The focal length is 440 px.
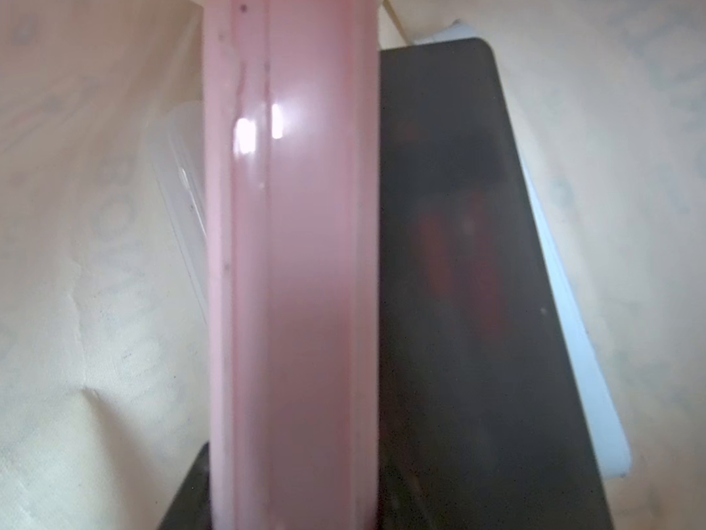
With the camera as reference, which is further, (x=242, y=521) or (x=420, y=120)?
(x=420, y=120)

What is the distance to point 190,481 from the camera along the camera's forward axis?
0.081 metres

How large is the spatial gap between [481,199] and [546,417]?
0.069 m

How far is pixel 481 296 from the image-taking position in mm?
153

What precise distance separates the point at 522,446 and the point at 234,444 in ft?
0.379

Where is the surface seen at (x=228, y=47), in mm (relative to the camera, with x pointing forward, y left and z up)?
(61, 18, 30)

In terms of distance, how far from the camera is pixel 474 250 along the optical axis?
0.153 metres

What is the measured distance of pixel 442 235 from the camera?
149 mm

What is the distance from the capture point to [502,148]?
16.2cm

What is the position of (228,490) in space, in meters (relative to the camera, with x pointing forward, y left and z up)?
(0.069, 0.020, -0.032)

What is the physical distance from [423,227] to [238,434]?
95 millimetres

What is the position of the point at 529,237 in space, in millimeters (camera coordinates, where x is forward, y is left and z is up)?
(161, -58, 10)

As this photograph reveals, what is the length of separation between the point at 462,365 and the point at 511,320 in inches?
0.90

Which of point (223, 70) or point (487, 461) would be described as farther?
point (487, 461)

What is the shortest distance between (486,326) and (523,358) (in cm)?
1.6

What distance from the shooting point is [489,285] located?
0.507ft

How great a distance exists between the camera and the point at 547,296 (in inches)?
6.40

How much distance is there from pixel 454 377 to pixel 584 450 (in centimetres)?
5.3

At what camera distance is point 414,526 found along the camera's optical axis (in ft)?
0.252

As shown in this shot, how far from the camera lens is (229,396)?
0.223 feet
